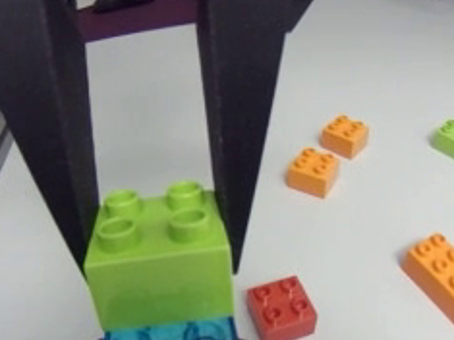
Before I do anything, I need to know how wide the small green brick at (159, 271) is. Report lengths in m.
roughly 0.031 m

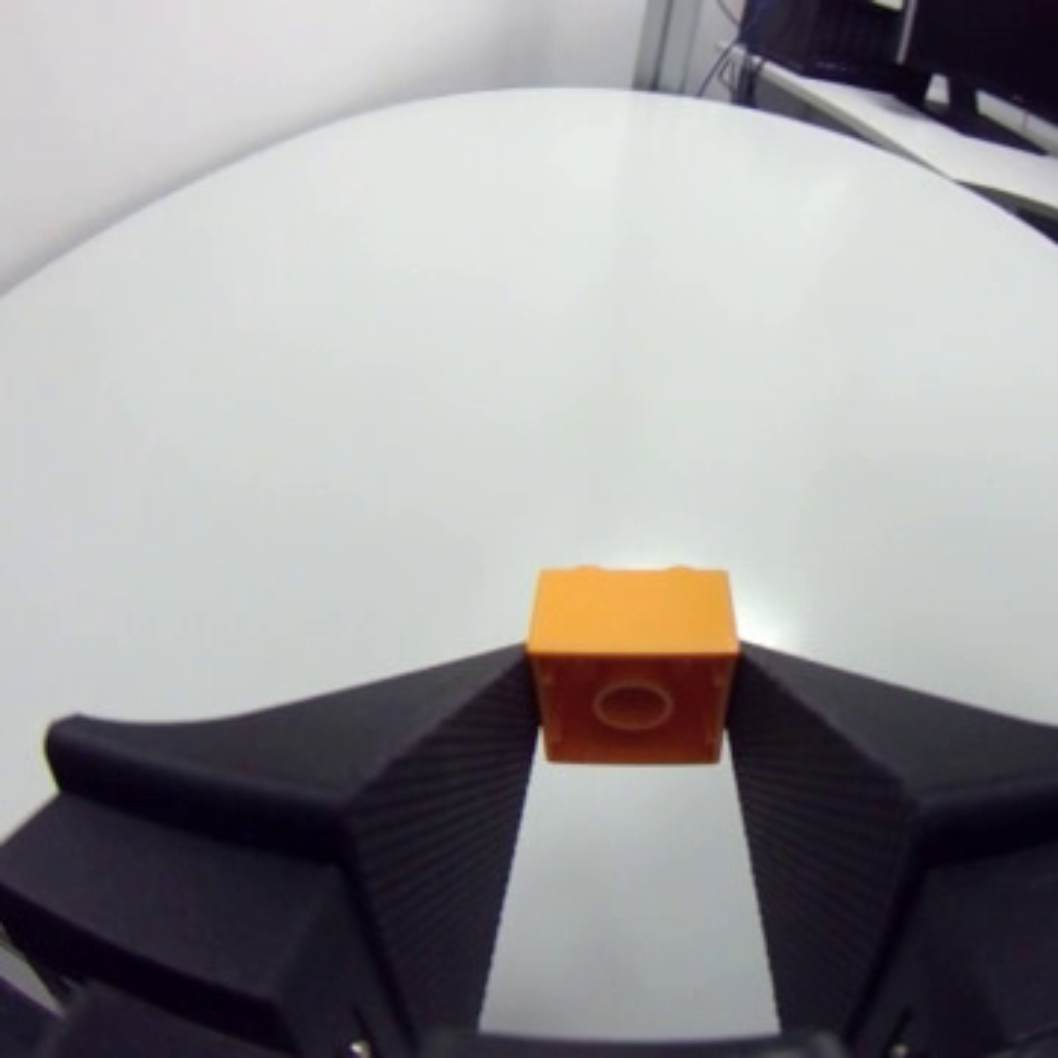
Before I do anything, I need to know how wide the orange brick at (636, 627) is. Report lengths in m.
roughly 0.029 m

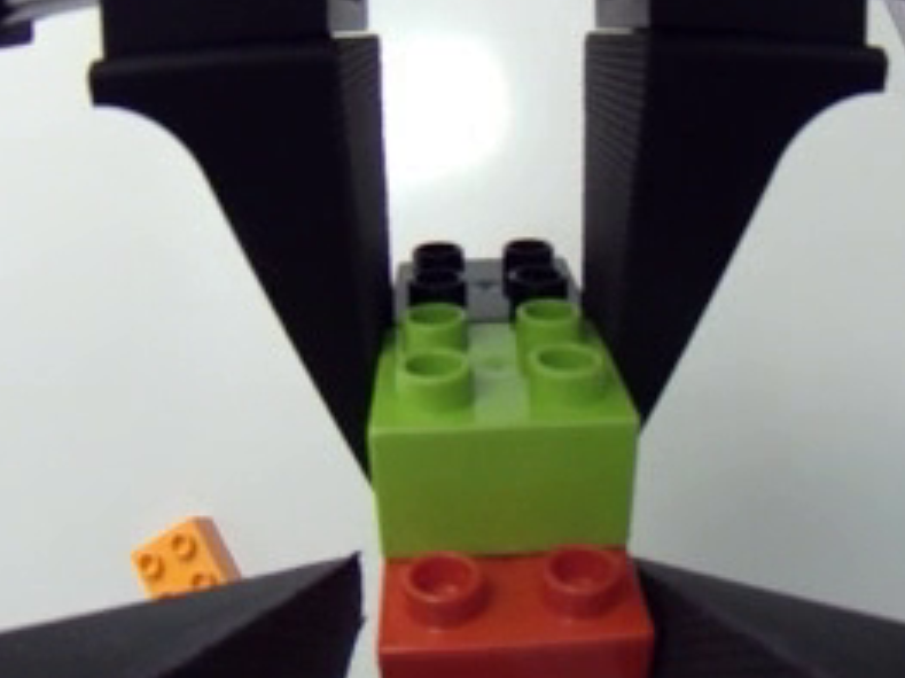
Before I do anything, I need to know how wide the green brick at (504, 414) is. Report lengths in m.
roughly 0.031 m

